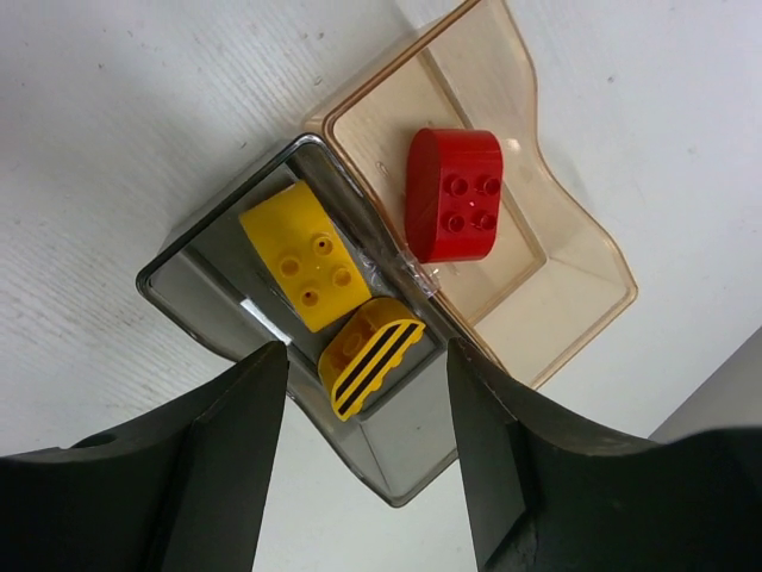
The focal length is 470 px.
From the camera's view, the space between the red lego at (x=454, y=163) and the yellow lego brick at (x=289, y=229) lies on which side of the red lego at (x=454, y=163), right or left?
left

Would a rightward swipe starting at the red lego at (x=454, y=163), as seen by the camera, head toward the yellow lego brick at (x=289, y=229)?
no

